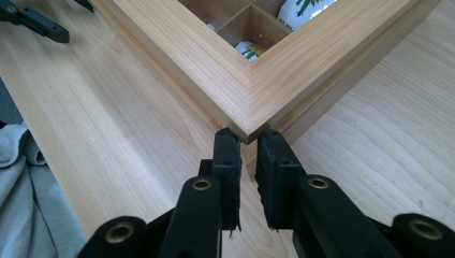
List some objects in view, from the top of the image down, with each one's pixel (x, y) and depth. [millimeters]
gray cloth: [33, 155], 258 mm
gray cloth: [37, 219], 220 mm

